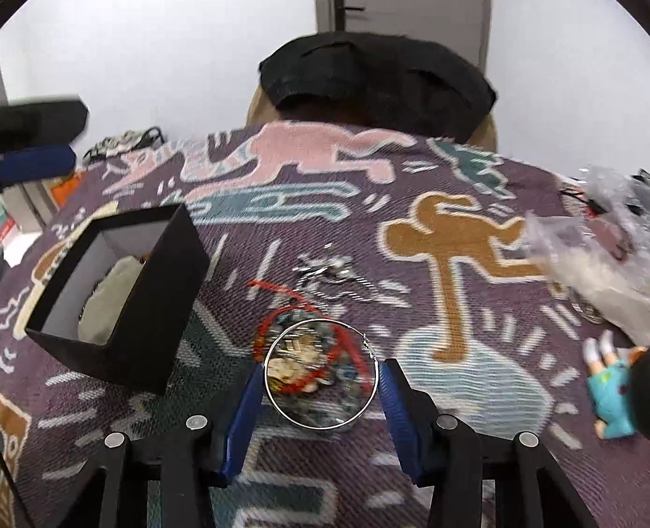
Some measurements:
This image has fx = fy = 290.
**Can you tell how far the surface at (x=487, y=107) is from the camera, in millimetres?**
It's about 455 mm away.

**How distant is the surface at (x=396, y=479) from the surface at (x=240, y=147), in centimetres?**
I get 39.3 cm.

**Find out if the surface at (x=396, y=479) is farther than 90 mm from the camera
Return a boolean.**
True

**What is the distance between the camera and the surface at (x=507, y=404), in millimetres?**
About 132 mm.

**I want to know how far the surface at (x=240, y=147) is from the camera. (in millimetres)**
I'd say 360 mm.

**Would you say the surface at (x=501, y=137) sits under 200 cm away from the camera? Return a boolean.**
True

